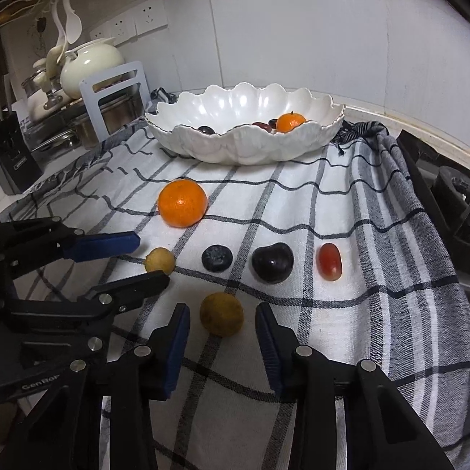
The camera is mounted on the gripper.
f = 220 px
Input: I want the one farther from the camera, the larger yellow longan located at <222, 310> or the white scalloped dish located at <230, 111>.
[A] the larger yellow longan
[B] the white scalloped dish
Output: [B] the white scalloped dish
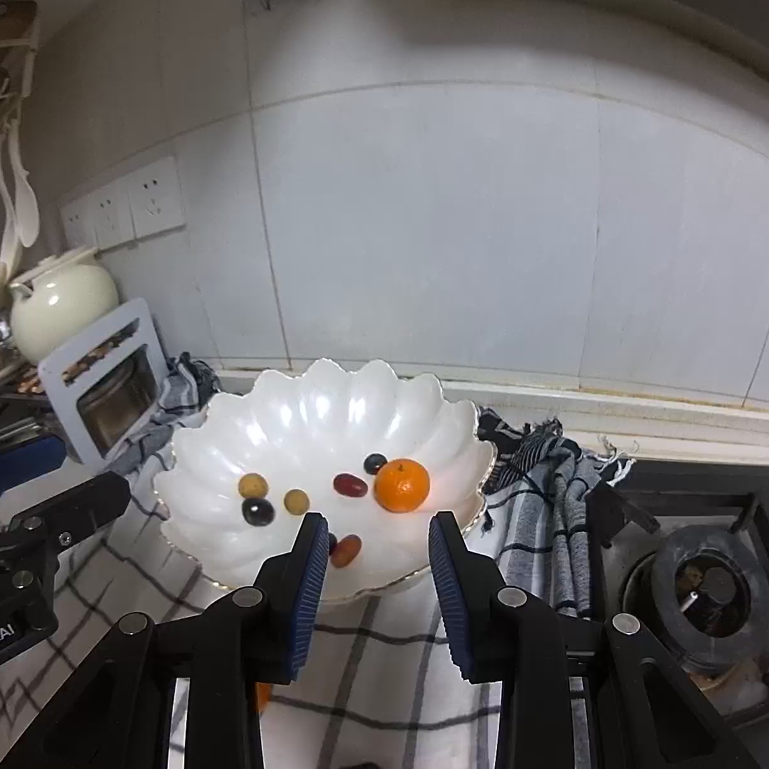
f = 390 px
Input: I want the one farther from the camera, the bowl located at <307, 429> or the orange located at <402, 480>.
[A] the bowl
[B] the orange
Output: [A] the bowl
